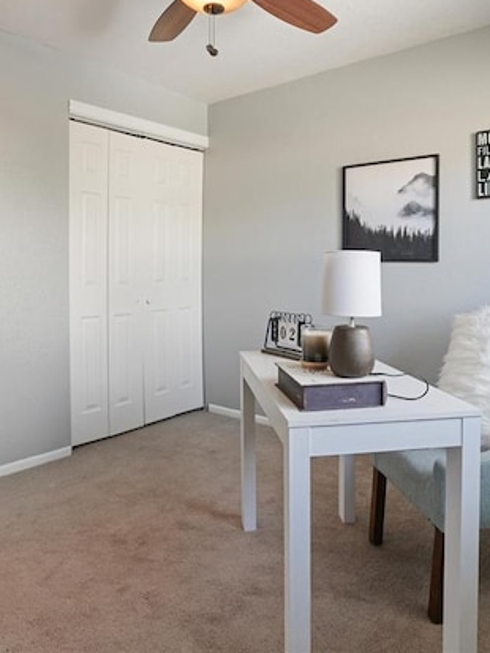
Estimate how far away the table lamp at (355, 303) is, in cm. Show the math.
Edge pixels: (352, 249), (352, 378)
Actual span ~ 39.2 cm
Span in pixels = 378 - 249 = 129 px
Focal length ~ 510 px
Depth = focal length * actual span / span in pixels = 510 * 39.2 / 129 = 155.0 cm
